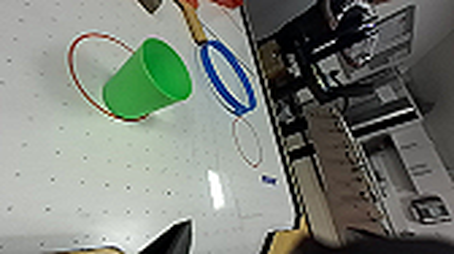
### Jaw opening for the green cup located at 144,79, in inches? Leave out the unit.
2.3

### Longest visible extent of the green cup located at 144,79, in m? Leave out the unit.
0.099

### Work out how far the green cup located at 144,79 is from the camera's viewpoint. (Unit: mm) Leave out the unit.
249

